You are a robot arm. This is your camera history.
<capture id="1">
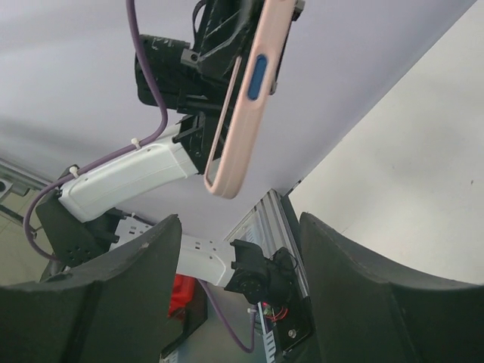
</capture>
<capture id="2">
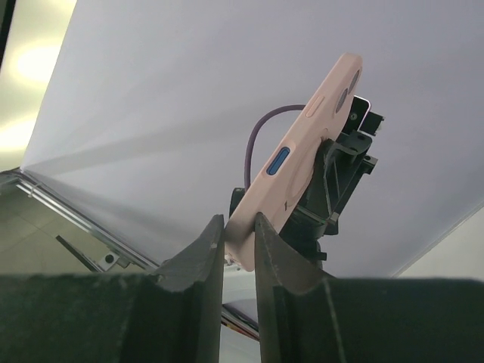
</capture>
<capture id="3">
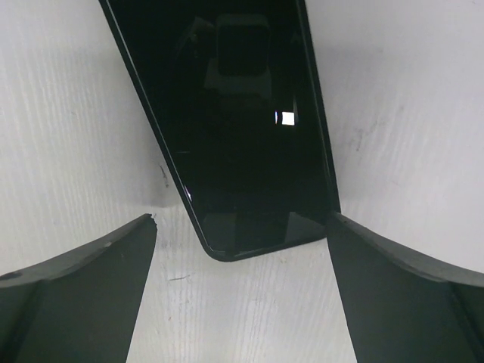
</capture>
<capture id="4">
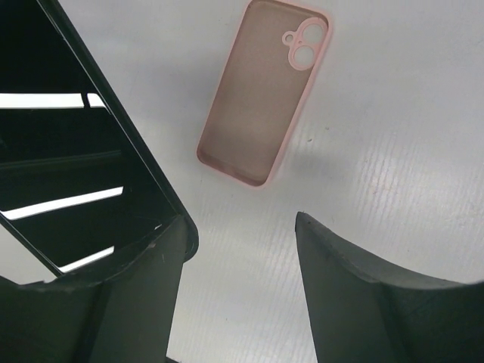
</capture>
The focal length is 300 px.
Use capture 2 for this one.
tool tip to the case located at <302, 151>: 4.8cm.
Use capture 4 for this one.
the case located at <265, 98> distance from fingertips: 13.8cm.
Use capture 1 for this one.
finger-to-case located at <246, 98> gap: 6.0cm.
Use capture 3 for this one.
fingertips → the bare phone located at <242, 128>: 4.3cm.
